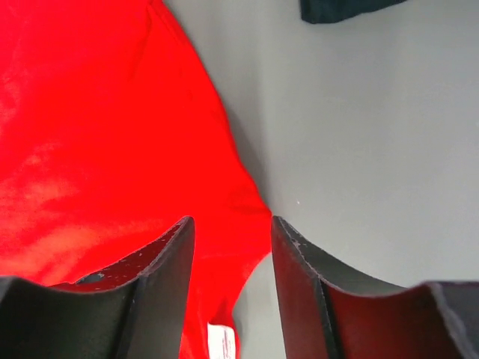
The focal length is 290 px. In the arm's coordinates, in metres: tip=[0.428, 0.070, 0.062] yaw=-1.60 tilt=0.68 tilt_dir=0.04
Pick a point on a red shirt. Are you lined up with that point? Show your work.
Red shirt: at (90, 134)
Going straight down, the gripper lands at: (236, 201)
Gap right in the image ≈ -0.091 m
Gap up in the image ≈ 0.041 m
Image right, in the arm's axes = (cos(yaw), sin(yaw)) = (cos(-1.60), sin(-1.60)) = (-0.029, -1.000)
Image up, in the arm's axes = (-sin(yaw), cos(yaw)) = (1.000, -0.029)
Move = gap right * image right + gap up * image up = -0.091 * (-0.029, -1.000) + 0.041 * (1.000, -0.029) = (0.044, 0.090) m
New position = tip + move = (0.428, 0.070) + (0.044, 0.090) = (0.472, 0.160) m
Distance to move = sqrt(0.044^2 + 0.090^2) = 0.100 m
Lined up (within 0.02 m)? 0.100 >= 0.02, so no
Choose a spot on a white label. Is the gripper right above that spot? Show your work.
White label: at (222, 340)
Going straight down, the gripper lands at: (236, 201)
Gap right in the image ≈ -0.008 m
Gap up in the image ≈ -0.094 m
Image right, in the arm's axes = (cos(yaw), sin(yaw)) = (cos(-1.60), sin(-1.60)) = (-0.029, -1.000)
Image up, in the arm's axes = (-sin(yaw), cos(yaw)) = (1.000, -0.029)
Move = gap right * image right + gap up * image up = -0.008 * (-0.029, -1.000) + (-0.094) * (1.000, -0.029) = (-0.094, 0.011) m
New position = tip + move = (0.428, 0.070) + (-0.094, 0.011) = (0.334, 0.081) m
Distance to move = sqrt((-0.094)^2 + 0.011^2) = 0.095 m
Lined up (within 0.02 m)? 0.095 >= 0.02, so no
